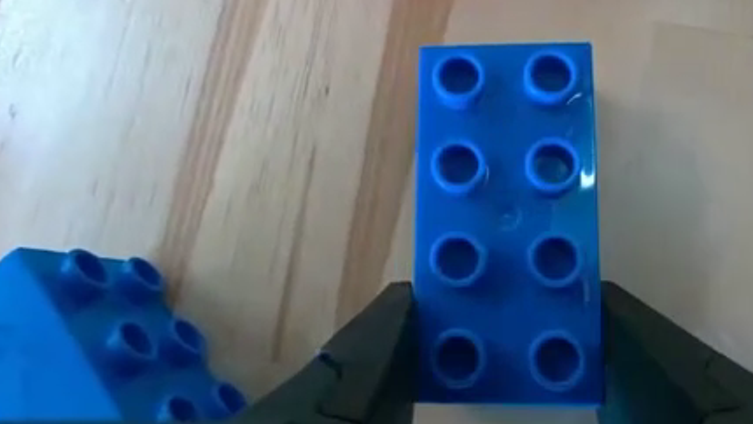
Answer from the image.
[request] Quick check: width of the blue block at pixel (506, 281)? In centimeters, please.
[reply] Something like 3.0 cm.
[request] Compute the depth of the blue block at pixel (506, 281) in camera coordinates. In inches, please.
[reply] The blue block at pixel (506, 281) sits about 3.7 in away.
